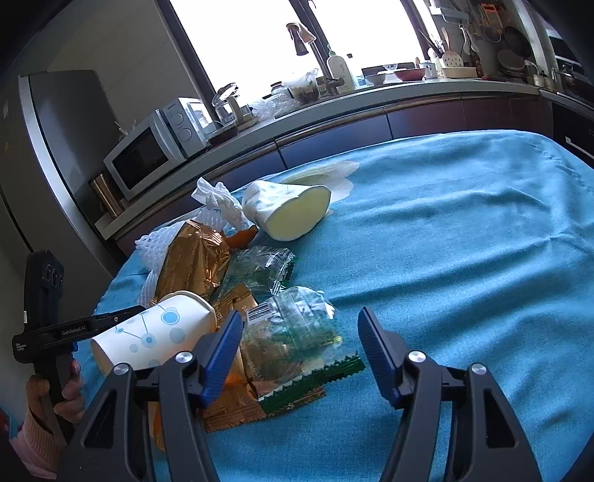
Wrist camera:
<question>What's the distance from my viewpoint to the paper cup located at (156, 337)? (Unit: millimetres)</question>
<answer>The depth is 108 millimetres.</answer>
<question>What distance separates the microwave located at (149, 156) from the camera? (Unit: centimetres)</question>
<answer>Approximately 68.9 centimetres.</answer>
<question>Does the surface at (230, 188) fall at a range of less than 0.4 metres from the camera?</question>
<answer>no</answer>
